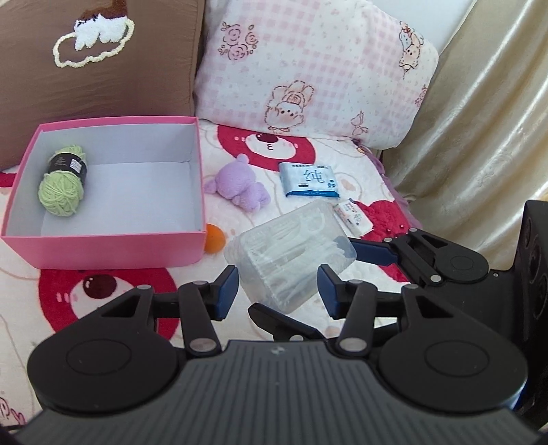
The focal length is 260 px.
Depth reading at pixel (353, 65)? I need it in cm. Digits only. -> 48.8
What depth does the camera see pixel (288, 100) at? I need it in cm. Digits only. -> 51.5
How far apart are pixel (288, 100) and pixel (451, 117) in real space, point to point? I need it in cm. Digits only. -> 57.9
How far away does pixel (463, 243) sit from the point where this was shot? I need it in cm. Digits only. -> 62.7
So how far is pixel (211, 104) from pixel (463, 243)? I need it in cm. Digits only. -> 78.7
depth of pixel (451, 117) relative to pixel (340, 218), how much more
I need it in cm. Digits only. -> 15.9
